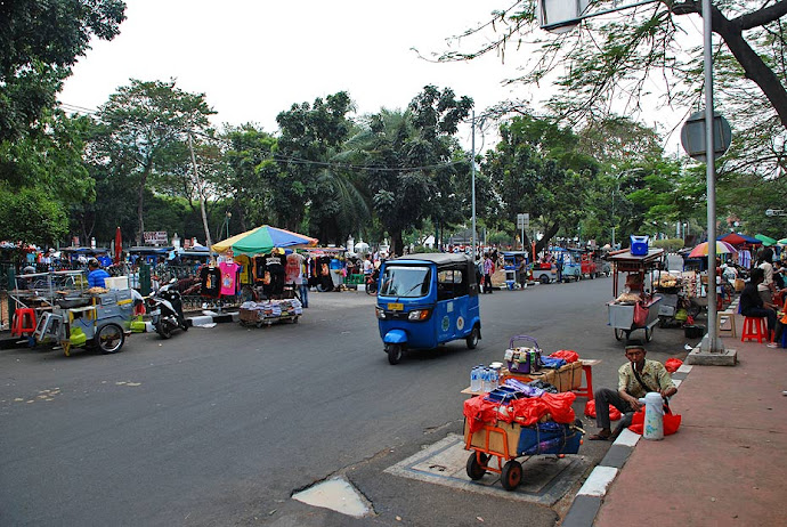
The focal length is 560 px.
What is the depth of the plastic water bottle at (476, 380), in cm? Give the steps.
Endpoints: (476, 366), (475, 392)
Physical size ~ 29.8 cm
Size in pixels = sqrt((476 - 475)**2 + (392 - 366)**2) = 26 px
Depth = focal length * physical size / size in pixels = 560 * 29.8 / 26 = 641.8 cm
